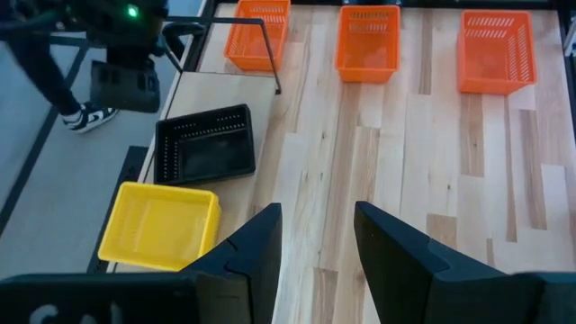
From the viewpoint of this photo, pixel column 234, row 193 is 52.4cm away.
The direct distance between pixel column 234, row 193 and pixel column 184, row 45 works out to 38.5cm.
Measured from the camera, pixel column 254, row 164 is 48.8cm away.
